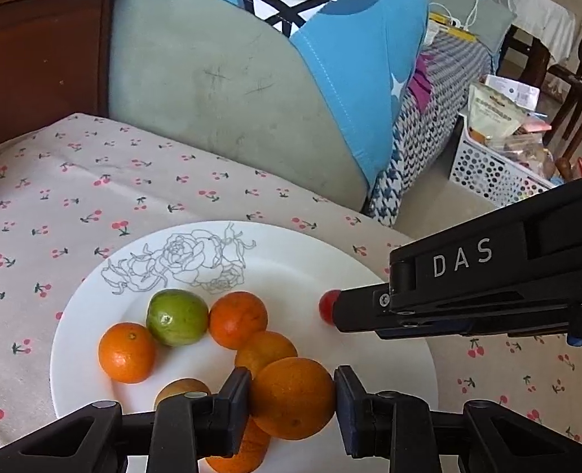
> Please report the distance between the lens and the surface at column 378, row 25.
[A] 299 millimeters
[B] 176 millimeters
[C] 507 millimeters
[A] 299 millimeters
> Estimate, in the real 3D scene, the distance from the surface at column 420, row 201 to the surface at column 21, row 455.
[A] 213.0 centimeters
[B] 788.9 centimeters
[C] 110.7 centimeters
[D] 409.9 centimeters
[C] 110.7 centimeters
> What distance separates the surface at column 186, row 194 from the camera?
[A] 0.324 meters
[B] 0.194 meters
[A] 0.324 meters
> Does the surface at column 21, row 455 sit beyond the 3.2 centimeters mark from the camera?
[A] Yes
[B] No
[A] Yes
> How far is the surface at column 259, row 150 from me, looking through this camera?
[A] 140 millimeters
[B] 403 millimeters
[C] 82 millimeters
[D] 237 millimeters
[B] 403 millimeters
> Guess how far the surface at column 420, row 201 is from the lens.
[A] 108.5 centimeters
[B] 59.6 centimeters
[A] 108.5 centimeters
